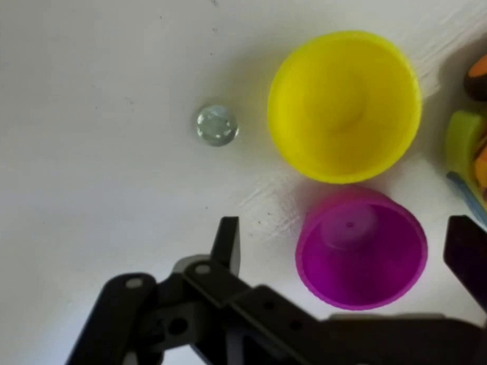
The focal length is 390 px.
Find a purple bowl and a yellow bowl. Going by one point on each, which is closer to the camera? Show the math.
Purple bowl: at (362, 253), depth ~ 21.6 cm
Yellow bowl: at (345, 96), depth ~ 18.0 cm
Compare the depths: 18.0 < 21.6
Closer to the camera: yellow bowl
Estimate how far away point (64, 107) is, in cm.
18.7
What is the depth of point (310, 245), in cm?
20.4
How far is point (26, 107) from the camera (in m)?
0.187
